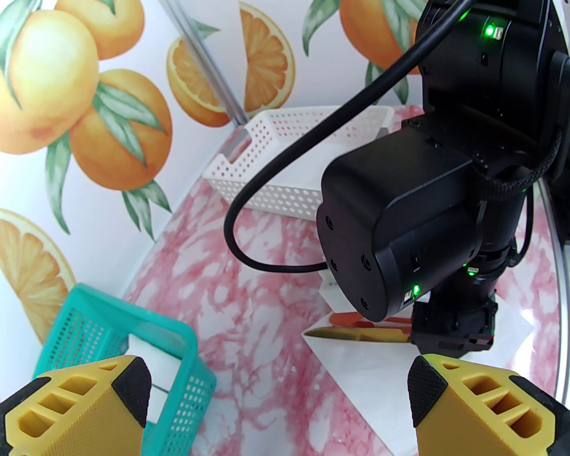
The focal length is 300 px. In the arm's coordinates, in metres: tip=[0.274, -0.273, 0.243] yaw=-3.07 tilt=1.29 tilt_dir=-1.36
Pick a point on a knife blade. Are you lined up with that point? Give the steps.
Knife blade: at (352, 333)
Where the gripper would land if lowered vertically: (364, 422)
Offset right in the picture ≈ 0.002 m
Offset up in the picture ≈ 0.105 m
Picture right, in the arm's axes = (cos(yaw), sin(yaw)) = (cos(-3.07), sin(-3.07)) = (-0.997, -0.072)
Picture up, in the arm's axes = (-sin(yaw), cos(yaw)) = (0.072, -0.997)
Move = offset right × picture right + offset up × picture up = 0.002 × (-0.997, -0.072) + 0.105 × (0.072, -0.997) = (0.006, -0.105) m
Goal = tip + move = (0.274, -0.273) + (0.006, -0.105) = (0.280, -0.378) m
Distance to move = √(0.006² + (-0.105)²) = 0.105 m
Lined up (within 0.02 m)? 0.105 ≥ 0.02, so no
